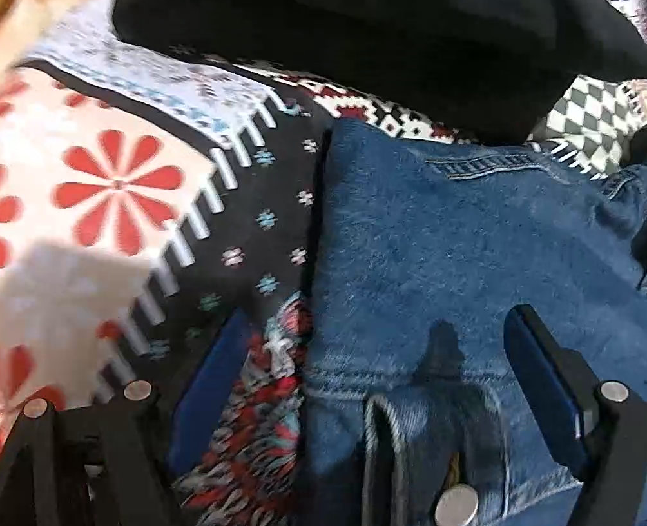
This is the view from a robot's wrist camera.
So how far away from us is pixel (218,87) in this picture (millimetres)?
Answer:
131 mm
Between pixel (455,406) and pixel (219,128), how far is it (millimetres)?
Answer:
120 mm
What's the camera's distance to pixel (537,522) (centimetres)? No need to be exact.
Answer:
12 cm
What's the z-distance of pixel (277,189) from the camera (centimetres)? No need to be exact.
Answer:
13 cm
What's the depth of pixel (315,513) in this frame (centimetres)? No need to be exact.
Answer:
10 cm
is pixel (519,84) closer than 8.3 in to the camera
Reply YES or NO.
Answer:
YES
